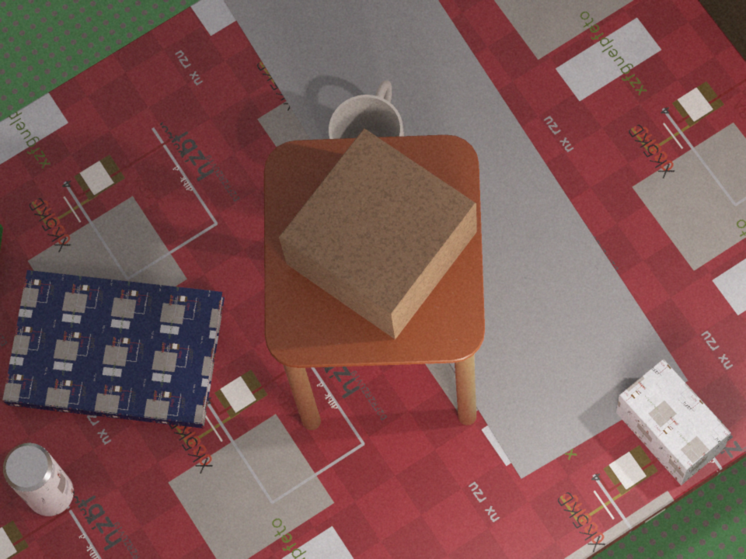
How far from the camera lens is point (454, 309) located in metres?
2.239

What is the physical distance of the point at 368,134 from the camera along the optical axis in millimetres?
2208

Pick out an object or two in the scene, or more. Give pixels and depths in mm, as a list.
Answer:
- box [672, 421]: 2434 mm

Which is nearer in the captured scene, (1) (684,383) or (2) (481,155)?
(1) (684,383)

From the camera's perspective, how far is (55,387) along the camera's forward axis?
8.344 feet

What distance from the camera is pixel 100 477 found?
2.531 metres

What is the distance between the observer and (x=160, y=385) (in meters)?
2.537

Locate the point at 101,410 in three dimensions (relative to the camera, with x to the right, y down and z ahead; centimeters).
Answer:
(-30.3, 14.6, 253.2)

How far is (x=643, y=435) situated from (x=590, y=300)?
174 mm

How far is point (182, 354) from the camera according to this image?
8.357 ft

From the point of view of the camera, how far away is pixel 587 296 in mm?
2564

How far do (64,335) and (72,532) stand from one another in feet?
0.736

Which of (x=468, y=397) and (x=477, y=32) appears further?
(x=477, y=32)

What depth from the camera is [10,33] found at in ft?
12.122

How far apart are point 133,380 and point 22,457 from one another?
187mm

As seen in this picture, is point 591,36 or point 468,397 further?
point 591,36

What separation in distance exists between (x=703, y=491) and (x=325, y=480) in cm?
104.8

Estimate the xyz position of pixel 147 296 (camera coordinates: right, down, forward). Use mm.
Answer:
(-256, 19, 2570)
